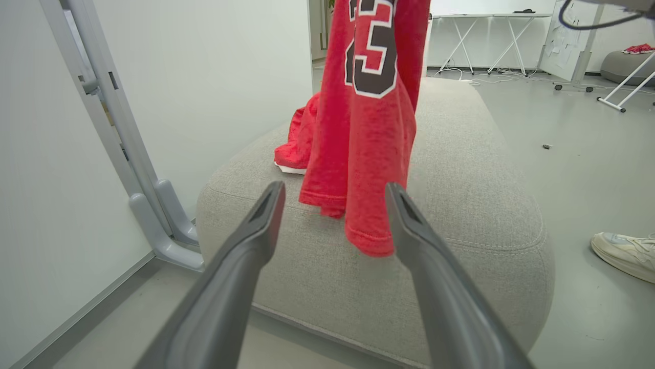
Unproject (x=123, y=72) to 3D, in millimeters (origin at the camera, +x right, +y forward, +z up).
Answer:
(-408, 485, 211)

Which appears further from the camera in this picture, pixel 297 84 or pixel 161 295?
pixel 297 84

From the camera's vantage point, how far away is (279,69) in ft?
3.234

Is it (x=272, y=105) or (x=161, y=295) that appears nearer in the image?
(x=161, y=295)

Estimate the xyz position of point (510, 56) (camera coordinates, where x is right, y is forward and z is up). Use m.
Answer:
(1.785, 2.391, 1.193)

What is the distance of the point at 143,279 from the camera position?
1.961 feet

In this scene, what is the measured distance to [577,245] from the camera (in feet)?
2.064

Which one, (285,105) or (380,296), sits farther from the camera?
(285,105)

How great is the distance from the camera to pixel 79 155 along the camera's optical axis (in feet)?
1.437

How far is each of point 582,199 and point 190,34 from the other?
4.131 feet

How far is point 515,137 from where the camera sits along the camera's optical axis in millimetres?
1236

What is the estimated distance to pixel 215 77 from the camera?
2.292ft

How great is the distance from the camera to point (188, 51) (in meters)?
0.610

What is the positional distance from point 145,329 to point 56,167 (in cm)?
35.2

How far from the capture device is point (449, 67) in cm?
274.0

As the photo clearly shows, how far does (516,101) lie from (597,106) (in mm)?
505

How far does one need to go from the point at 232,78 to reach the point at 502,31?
2.754 meters

